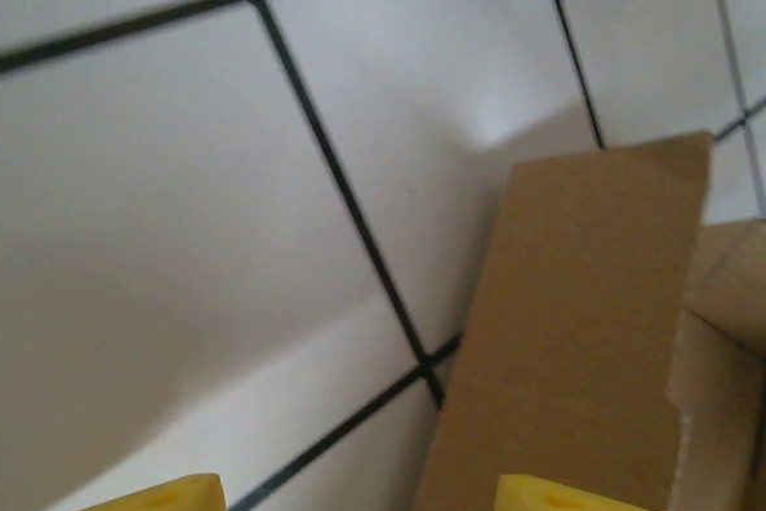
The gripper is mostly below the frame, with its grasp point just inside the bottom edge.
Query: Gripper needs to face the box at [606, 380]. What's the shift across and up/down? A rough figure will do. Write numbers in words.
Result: five centimetres right, then one centimetre up
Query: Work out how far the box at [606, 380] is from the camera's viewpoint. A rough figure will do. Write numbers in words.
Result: eleven centimetres
